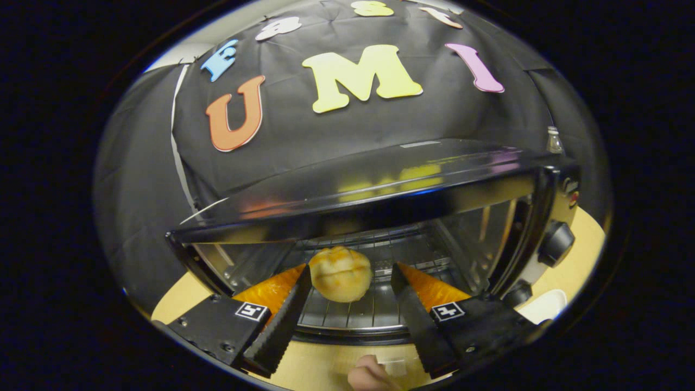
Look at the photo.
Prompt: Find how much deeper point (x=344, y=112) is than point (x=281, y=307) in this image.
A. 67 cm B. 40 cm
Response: B

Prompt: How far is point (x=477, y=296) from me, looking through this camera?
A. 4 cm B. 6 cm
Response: B

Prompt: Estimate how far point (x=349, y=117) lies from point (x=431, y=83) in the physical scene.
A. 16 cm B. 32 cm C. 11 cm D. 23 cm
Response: B

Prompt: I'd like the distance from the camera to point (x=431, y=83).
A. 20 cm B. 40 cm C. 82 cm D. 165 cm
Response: B

